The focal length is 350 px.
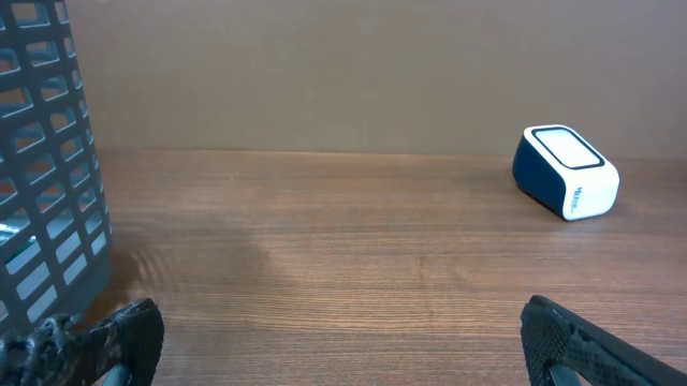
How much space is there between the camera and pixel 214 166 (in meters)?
0.567

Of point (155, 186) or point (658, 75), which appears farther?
point (658, 75)

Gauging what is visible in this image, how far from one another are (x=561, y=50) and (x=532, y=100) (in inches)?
3.21

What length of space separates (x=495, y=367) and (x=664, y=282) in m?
0.231

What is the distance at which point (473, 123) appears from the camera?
600mm

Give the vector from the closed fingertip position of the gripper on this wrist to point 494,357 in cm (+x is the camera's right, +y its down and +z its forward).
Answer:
(12.1, 9.8, 18.2)

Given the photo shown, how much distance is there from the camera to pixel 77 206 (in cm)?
27.0

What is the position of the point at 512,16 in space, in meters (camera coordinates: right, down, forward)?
(0.250, -0.264, 0.515)

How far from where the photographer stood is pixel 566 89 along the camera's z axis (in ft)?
1.861

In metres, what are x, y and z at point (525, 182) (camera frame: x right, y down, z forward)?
(0.261, -0.016, 0.500)

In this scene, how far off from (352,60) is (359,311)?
396mm

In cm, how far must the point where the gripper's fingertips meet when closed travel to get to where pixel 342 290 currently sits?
25.0

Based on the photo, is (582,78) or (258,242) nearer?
(258,242)

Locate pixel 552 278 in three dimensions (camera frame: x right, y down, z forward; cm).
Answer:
(21.5, 8.7, 35.8)

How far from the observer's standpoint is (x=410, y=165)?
58.5 cm

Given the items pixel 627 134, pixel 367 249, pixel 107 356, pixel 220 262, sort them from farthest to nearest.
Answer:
pixel 627 134 → pixel 367 249 → pixel 220 262 → pixel 107 356

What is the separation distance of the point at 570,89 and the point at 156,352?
0.670 meters

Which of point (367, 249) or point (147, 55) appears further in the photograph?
point (147, 55)

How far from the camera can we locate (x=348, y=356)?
27.6 centimetres

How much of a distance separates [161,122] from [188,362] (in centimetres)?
47.2

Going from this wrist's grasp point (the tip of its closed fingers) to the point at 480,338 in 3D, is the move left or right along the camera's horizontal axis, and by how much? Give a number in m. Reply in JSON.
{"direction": "right", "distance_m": 0.115}

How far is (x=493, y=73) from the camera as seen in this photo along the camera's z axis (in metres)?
0.557

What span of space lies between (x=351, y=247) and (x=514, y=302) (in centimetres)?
17.3

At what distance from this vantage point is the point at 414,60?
21.65 inches

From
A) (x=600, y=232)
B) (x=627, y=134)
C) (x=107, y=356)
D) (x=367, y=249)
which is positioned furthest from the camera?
(x=627, y=134)

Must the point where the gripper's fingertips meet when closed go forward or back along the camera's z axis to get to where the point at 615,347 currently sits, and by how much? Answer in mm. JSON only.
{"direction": "back", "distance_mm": 27}

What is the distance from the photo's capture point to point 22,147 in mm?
229
